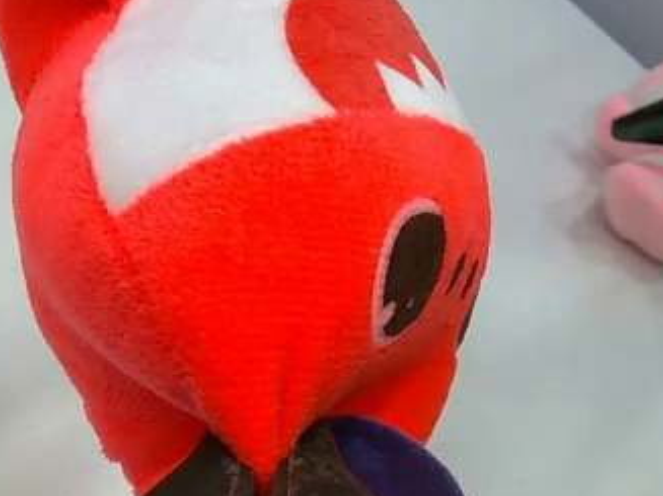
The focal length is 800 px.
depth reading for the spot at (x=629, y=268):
54 cm
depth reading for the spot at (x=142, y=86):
11 cm
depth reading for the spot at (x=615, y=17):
77 cm
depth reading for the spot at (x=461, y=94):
60 cm
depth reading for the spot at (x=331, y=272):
11 cm
